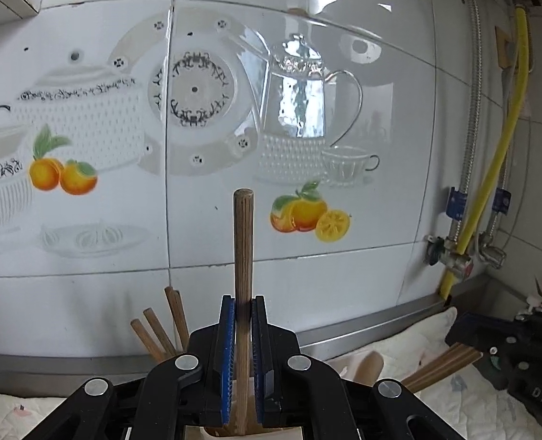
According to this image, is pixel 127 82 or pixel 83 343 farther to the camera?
pixel 83 343

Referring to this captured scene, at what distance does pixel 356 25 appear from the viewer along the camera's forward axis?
0.257 metres

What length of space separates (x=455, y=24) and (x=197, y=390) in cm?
52.6

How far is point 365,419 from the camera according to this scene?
0.206 ft

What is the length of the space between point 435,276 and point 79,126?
0.539 m

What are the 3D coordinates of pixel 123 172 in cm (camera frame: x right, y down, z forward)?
(-12.2, -4.1, 22.2)

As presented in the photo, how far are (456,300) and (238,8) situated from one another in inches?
22.33

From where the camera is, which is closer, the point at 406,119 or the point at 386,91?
the point at 386,91

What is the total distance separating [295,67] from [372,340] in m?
0.364

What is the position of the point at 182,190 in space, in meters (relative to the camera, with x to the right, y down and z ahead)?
(-0.077, -0.026, 0.247)

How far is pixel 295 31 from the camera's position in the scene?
23.8cm

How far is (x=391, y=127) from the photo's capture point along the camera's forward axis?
313 mm

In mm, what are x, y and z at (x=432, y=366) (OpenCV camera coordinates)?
(152, 132, 216)

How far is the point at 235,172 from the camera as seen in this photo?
0.261 meters

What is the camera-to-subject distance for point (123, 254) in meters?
0.243

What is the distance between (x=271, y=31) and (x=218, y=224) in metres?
0.189

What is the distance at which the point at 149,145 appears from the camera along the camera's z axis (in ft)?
0.735

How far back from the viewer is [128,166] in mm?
222

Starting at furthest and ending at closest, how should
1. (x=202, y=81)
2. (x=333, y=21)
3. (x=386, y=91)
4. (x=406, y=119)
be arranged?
1. (x=406, y=119)
2. (x=386, y=91)
3. (x=333, y=21)
4. (x=202, y=81)

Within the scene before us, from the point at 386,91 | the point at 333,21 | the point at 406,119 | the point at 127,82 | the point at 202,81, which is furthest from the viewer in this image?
the point at 406,119

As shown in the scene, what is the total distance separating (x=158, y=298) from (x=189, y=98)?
19.2cm

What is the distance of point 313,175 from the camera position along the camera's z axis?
0.292 metres

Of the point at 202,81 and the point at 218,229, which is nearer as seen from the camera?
the point at 202,81
